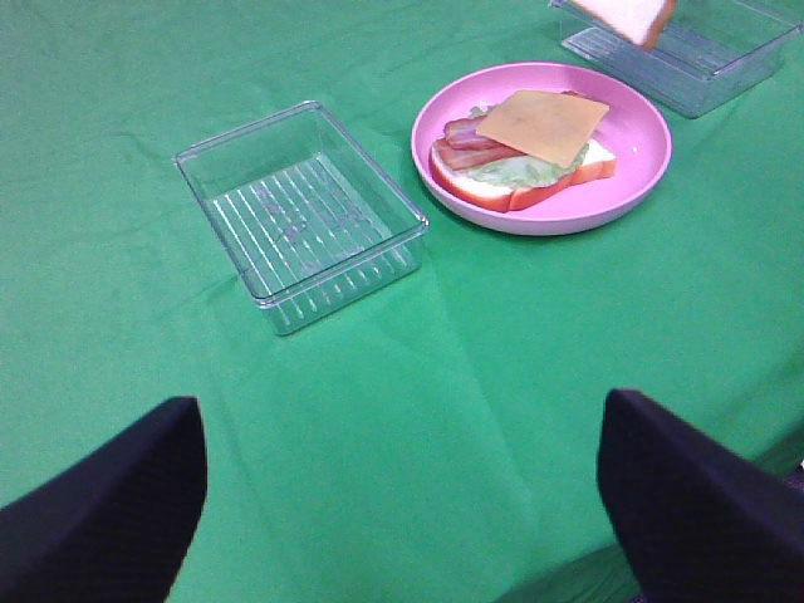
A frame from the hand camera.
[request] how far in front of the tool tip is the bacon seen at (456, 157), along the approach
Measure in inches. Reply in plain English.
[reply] 16 in or so.
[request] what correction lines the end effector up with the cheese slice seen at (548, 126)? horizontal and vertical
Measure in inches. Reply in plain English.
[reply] Move the gripper 5 in to the right and 0 in up.
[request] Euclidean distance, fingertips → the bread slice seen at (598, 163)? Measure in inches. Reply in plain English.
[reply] About 17 in straight-line.
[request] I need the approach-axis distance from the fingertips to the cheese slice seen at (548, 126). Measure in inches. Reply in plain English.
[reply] Something like 17 in.
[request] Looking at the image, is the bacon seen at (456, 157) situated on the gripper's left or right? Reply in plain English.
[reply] It's right for the bacon seen at (456, 157).
